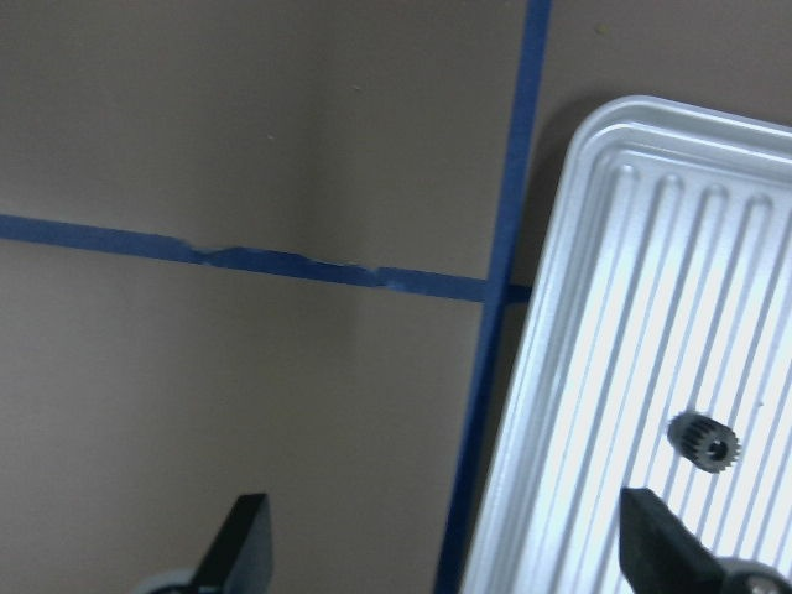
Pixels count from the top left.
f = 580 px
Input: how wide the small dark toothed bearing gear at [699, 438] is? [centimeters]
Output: 2.0 cm
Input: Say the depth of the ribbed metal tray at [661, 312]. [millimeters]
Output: 252 mm
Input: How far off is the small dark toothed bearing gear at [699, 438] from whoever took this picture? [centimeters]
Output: 24.9 cm
